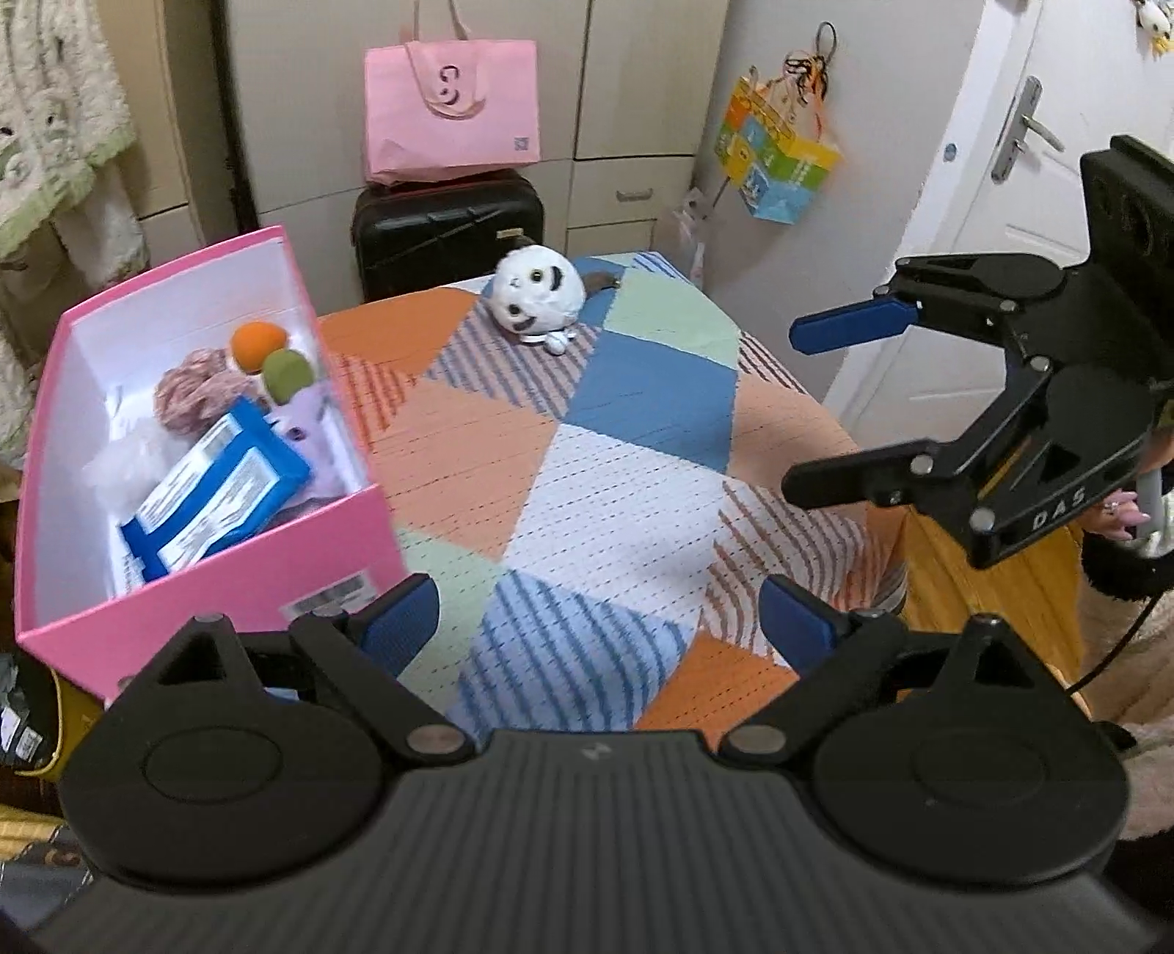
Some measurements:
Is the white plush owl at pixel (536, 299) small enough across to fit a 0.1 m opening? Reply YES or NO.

YES

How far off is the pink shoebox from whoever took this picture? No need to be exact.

The pink shoebox appears at a camera distance of 0.21 m.

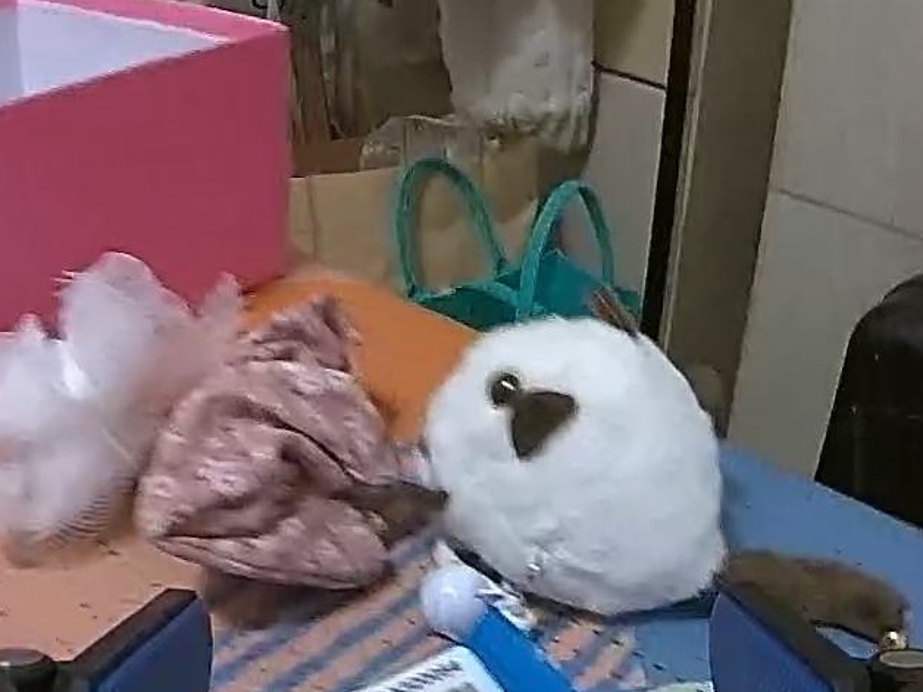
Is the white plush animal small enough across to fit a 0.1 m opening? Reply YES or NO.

YES

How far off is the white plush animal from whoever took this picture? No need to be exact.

The white plush animal appears at a camera distance of 0.27 m.

